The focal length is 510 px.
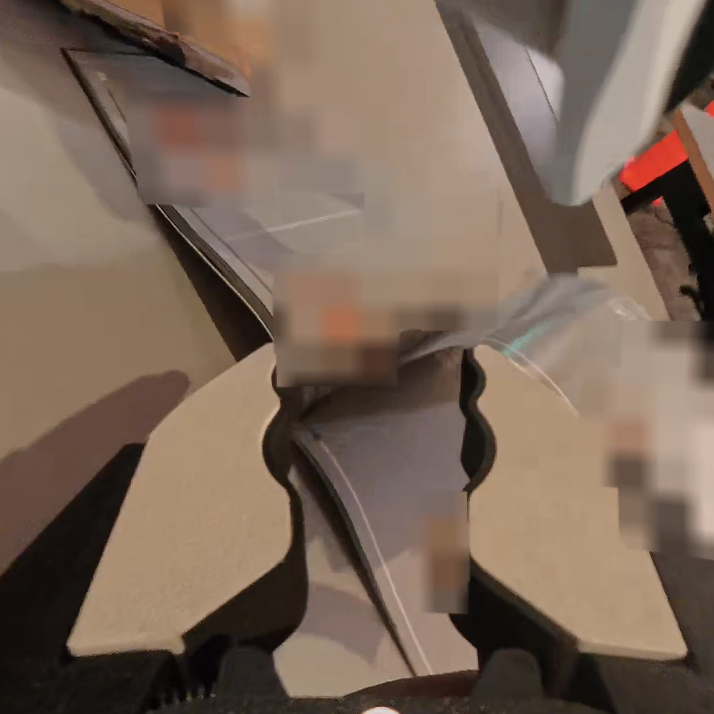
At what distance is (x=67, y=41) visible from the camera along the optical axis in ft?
0.72

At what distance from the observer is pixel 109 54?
0.752 feet

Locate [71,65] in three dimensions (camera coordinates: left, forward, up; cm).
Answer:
(11.2, 21.7, 11.4)

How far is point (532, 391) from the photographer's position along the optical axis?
0.351 feet

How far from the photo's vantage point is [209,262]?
19.9 cm

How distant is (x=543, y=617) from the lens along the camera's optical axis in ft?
0.20

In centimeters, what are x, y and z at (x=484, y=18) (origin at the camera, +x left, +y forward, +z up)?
(-2.7, 10.9, 6.9)

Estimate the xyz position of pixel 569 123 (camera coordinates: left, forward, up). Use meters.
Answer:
(-0.043, 0.105, 0.047)

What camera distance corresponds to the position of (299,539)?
2.94 inches

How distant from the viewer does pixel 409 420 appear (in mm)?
234

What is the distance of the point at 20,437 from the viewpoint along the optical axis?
0.16 metres

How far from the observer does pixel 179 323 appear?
0.20m

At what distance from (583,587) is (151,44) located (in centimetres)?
25.3
